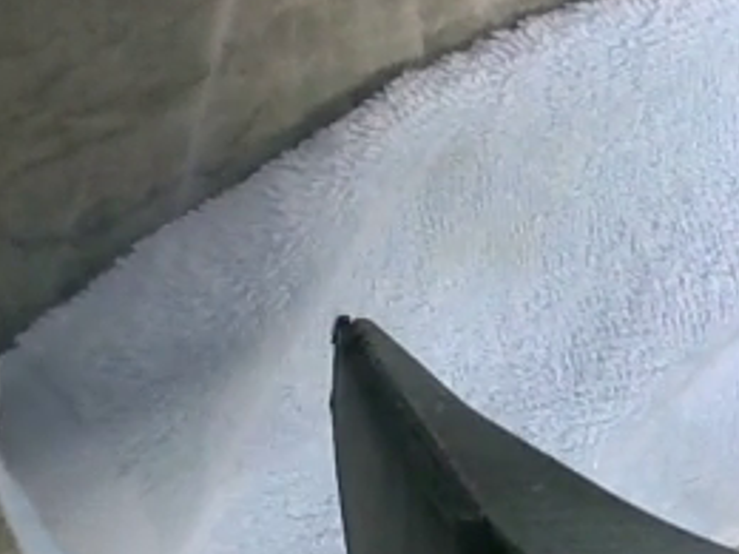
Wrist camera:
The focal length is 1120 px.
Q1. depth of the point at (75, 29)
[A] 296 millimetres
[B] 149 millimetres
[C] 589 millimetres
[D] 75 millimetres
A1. [B] 149 millimetres

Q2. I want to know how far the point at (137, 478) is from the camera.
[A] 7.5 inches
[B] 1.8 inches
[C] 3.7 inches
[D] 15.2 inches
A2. [A] 7.5 inches

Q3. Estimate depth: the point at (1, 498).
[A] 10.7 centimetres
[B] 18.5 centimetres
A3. [B] 18.5 centimetres

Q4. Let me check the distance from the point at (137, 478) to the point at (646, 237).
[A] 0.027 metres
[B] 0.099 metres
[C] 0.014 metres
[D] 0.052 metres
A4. [B] 0.099 metres

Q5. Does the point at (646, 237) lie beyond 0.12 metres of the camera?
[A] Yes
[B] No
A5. [A] Yes

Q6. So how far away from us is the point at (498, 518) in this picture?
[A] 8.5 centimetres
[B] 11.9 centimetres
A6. [A] 8.5 centimetres

